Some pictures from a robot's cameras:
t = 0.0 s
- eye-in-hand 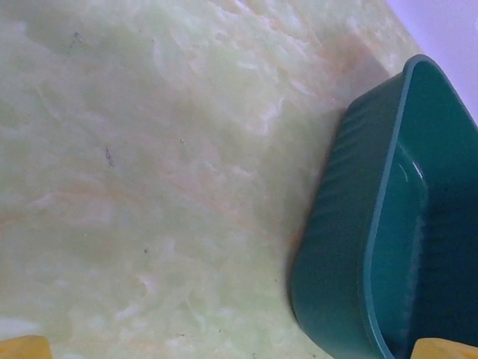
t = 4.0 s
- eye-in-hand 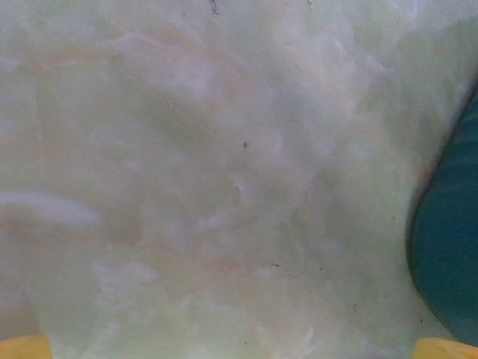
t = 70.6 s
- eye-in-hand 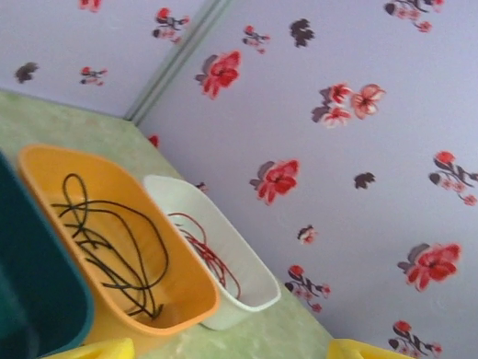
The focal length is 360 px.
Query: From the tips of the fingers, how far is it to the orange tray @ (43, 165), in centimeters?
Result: 36.9 centimeters
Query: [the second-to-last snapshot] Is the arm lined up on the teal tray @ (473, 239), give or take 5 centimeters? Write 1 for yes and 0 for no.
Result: 0
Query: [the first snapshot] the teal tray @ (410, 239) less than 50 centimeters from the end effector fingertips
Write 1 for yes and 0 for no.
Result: 1
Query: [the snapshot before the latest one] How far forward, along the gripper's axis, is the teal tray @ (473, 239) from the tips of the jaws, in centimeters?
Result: 5.7 centimeters
